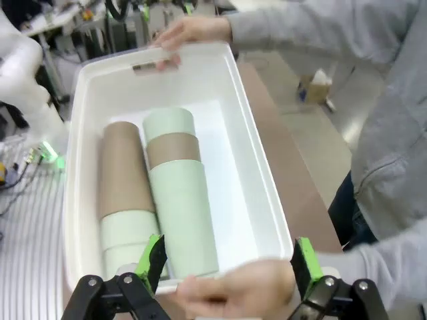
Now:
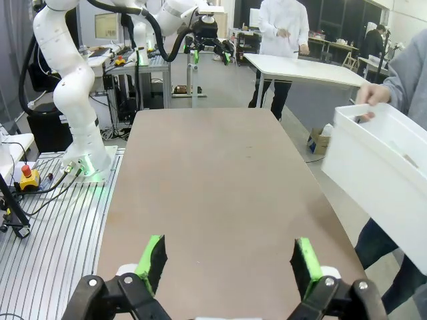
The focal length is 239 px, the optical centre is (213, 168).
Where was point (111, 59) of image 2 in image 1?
[80, 14]
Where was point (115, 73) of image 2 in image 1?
[85, 29]
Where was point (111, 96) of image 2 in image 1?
[82, 53]
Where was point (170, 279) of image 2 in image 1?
hidden
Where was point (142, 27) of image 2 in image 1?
out of view
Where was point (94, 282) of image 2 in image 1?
on the gripper
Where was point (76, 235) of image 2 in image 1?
[46, 232]
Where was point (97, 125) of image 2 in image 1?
[50, 106]
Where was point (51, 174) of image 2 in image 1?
[15, 164]
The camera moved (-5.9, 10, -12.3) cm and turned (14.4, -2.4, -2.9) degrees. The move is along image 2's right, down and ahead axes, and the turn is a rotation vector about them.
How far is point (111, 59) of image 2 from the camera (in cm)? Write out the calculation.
In image 1: (80, 14)
Lens distortion: too large to triangulate
Estimated depth ≈ 235.4 cm
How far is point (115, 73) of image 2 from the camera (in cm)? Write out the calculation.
In image 1: (85, 29)
Lens distortion: too large to triangulate
Estimated depth ≈ 216.4 cm
